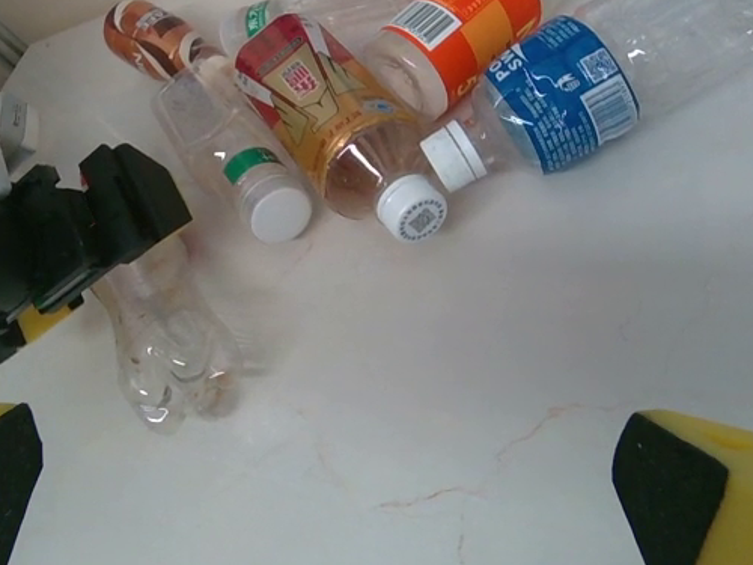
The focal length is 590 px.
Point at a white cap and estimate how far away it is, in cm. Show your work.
Position in the image: (280, 216)
Edge pixels: (276, 171), (276, 243)
Apparent size = 243 - 171 = 72 px
True size: about 4.1 cm
Depth = focal length * true size / apparent size = 590 * 4.1 / 72 = 33.6 cm
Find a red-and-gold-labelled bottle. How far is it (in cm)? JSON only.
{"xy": [321, 103], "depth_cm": 31.3}
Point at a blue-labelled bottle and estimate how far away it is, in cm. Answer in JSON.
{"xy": [579, 58], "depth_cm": 25.2}
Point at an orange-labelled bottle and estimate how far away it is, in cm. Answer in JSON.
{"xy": [472, 12], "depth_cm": 30.9}
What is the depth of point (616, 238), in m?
0.263
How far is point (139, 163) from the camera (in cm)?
31.4
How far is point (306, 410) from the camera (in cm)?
29.4
